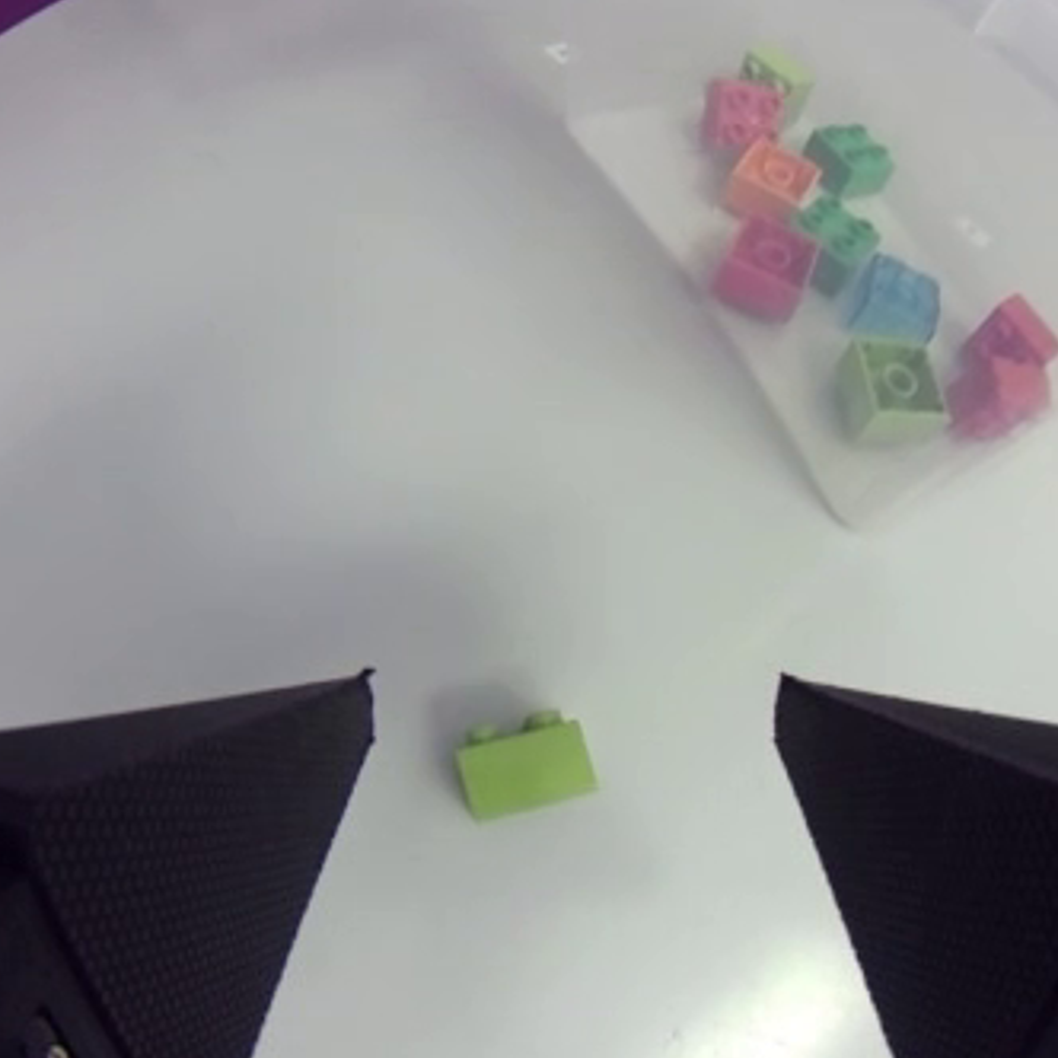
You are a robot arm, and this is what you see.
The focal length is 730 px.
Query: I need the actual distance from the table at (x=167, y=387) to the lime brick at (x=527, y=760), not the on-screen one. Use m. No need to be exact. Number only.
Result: 0.18
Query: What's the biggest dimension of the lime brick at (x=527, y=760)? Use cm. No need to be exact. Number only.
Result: 3
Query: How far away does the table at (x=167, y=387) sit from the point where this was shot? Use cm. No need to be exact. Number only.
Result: 23
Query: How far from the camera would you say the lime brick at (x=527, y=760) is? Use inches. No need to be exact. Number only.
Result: 7
